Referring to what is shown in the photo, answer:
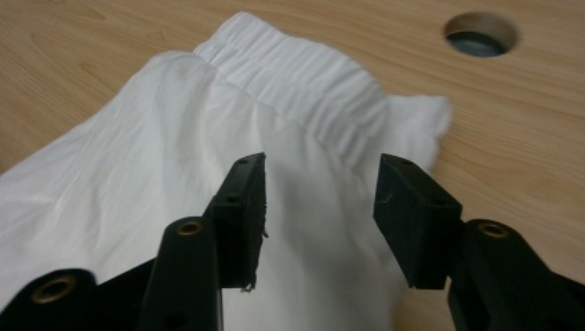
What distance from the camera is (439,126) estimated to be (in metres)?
0.177

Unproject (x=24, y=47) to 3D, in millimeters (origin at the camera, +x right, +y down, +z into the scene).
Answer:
(-255, -112, 284)

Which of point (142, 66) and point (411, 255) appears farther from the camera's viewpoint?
point (142, 66)

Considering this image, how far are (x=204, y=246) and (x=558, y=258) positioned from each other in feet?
0.538

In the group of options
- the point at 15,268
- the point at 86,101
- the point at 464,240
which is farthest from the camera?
the point at 86,101

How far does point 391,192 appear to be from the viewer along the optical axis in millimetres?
90

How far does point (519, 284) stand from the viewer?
52mm

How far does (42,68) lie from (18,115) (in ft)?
0.174

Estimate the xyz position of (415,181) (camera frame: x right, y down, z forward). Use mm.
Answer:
(34, 4, 82)

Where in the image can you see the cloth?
(173, 151)

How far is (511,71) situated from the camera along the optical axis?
0.641 feet

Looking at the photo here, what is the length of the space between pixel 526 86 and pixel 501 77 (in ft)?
0.048

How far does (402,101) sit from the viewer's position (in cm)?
18.9

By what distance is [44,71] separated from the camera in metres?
0.262

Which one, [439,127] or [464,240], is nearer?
[464,240]

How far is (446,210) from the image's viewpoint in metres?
0.070

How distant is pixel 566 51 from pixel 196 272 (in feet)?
0.859

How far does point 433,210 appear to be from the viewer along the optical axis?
0.230 feet
